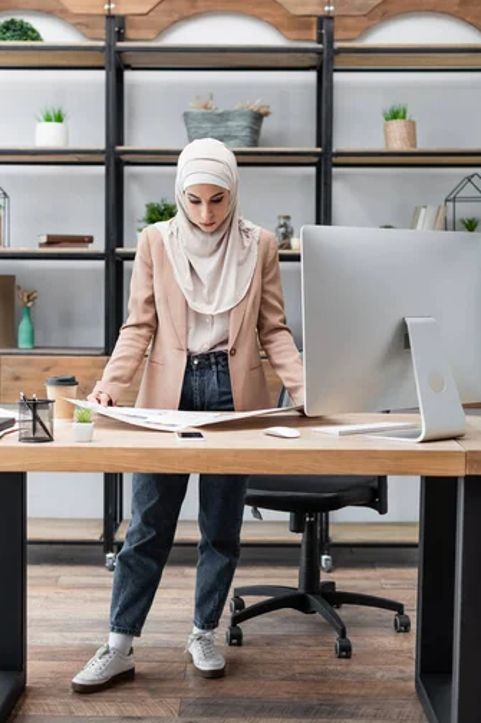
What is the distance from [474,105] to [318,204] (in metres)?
0.83

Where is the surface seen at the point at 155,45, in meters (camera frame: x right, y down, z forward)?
(-0.34, -1.26, 3.70)

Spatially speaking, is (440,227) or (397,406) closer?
(397,406)

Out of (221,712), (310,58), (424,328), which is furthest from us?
(310,58)

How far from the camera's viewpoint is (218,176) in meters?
2.35

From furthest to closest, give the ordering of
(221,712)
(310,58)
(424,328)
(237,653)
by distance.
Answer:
(310,58)
(237,653)
(221,712)
(424,328)

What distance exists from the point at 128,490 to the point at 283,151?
1632mm

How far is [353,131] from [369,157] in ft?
1.06

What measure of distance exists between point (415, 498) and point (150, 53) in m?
2.22

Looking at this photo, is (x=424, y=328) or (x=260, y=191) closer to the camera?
(x=424, y=328)

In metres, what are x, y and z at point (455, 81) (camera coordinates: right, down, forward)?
(0.94, -1.22, 4.08)

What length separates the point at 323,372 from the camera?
1.95 m

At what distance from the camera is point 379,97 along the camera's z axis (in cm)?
409

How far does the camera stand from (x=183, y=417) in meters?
2.16

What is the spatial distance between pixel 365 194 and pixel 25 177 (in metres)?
1.50

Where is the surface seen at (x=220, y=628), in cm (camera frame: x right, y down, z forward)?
(-7, 87, 307)

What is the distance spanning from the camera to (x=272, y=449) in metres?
1.88

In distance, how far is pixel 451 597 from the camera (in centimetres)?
250

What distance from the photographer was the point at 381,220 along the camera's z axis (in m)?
4.10

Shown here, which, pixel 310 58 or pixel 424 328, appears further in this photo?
pixel 310 58

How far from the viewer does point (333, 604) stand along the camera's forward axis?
3129 mm

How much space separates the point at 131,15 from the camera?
12.3 ft

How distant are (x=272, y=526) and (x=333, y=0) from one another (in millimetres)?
2190
